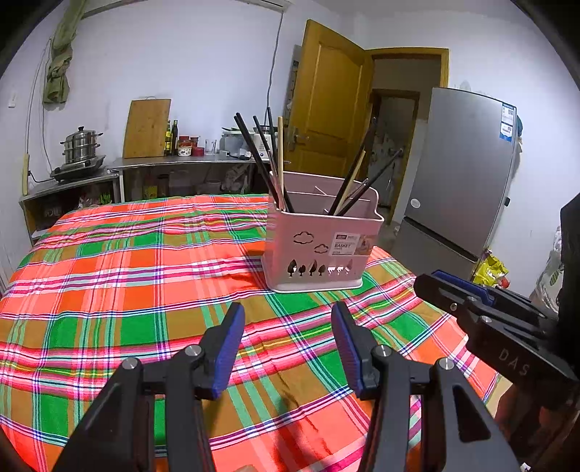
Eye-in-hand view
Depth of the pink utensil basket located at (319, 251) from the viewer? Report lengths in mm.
276 millimetres.
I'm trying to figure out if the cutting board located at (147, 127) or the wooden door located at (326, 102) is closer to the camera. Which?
The cutting board.
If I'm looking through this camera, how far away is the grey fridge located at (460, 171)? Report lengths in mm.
755 millimetres.
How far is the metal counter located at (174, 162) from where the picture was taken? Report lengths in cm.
107.4 centimetres.
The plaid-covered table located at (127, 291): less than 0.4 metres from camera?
Yes.
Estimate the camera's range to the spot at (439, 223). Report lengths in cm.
91.2 centimetres.
